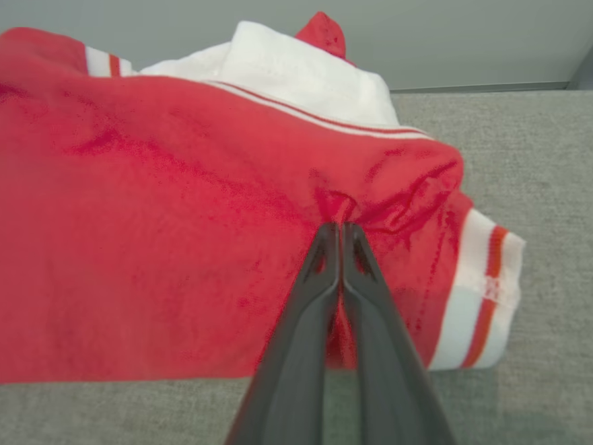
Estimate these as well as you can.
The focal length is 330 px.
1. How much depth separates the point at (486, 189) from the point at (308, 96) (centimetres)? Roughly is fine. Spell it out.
Two centimetres
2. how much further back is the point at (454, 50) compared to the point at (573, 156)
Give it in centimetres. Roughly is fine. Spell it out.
Twenty-seven centimetres
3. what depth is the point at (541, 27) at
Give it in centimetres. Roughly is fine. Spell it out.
Thirty-four centimetres
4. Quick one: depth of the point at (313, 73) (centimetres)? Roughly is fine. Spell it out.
Fourteen centimetres
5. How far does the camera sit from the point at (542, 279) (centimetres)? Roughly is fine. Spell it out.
Nine centimetres
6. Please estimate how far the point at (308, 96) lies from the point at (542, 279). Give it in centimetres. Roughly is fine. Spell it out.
Eleven centimetres
